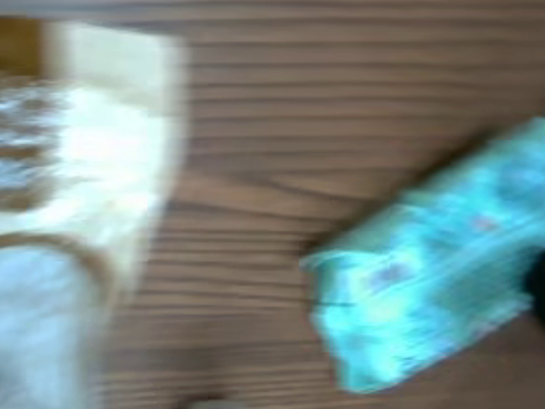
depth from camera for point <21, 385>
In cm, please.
Around 19.5 centimeters
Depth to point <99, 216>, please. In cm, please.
Around 20.9 centimeters
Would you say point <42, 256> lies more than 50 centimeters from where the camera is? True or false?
False
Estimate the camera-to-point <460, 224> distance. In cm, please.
Around 28.0 centimeters
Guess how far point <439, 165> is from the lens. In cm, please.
Around 30.3 centimeters
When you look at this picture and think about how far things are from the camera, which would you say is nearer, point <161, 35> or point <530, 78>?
Point <161, 35>
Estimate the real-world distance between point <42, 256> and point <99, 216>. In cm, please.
Around 2.4 centimeters
